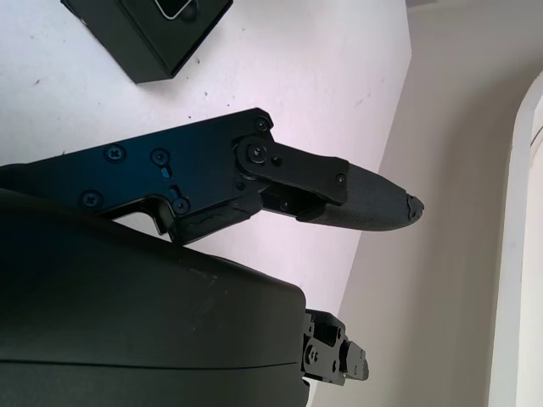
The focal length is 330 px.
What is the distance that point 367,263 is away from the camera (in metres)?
0.853

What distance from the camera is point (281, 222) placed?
0.433 m

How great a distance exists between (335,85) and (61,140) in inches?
16.88

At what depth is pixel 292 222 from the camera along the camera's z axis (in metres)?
0.460

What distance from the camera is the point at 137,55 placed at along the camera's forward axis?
207 millimetres

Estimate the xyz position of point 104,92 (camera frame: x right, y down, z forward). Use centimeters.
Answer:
(-11.5, -7.3, 21.8)

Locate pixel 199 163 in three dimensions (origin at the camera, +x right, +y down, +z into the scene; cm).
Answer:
(-1.9, -1.0, 8.2)

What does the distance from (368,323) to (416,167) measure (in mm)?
467

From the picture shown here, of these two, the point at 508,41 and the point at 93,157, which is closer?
the point at 93,157

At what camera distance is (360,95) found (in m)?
0.641

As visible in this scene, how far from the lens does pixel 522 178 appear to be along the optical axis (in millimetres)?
717

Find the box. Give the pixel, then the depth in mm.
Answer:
(153, 29), 197 mm

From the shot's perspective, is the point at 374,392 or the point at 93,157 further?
the point at 374,392

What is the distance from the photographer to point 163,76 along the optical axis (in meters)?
0.215

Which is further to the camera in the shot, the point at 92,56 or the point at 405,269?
the point at 405,269

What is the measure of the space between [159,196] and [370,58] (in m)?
0.683

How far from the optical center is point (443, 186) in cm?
91.4

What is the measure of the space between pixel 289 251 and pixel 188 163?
1.284 feet
